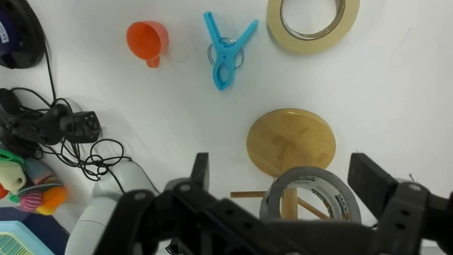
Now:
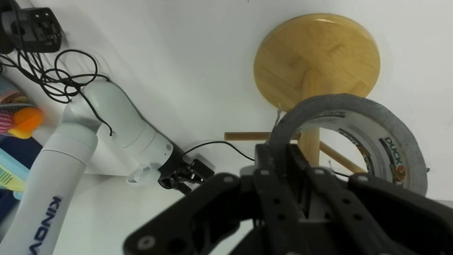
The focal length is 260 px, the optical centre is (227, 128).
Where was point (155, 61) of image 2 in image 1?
[171, 143]
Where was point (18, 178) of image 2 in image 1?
[31, 253]
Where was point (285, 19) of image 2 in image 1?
[265, 112]
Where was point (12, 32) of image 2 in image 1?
[66, 130]
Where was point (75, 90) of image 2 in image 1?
[105, 169]
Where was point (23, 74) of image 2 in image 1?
[60, 159]
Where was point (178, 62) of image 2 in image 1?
[189, 143]
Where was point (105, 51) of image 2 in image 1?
[132, 138]
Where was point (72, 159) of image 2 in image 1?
[103, 227]
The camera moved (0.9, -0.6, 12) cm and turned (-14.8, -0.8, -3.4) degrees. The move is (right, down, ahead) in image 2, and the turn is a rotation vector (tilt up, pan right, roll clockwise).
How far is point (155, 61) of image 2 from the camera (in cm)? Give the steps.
Same point in image 1: (171, 143)
Lens distortion: small
Corrected for the turn = (171, 143) rotated by (14.8, 0.8, 3.4) degrees = (175, 72)
Parallax in x = 175 - 155 = 20 px
Pixels from centre = 175 - 227 = -52 px
Depth = (focal length · move right - pixels from centre · move ahead) / parallax = (260 · 0.9 - (-52) · 12) / 20 = (234 - (-624)) / 20 = 858 / 20 = 42.9 cm
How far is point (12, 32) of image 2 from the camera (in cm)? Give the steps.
Same point in image 1: (66, 130)
Lens distortion: small
Corrected for the turn = (66, 130) rotated by (14.8, 0.8, 3.4) degrees = (67, 52)
Parallax in x = 67 - 12 = 55 px
Pixels from centre = 67 - 227 = -160 px
Depth = (focal length · move right - pixels from centre · move ahead) / parallax = (260 · 0.9 - (-160) · 12) / 55 = (234 - (-1920)) / 55 = 2154 / 55 = 39.2 cm
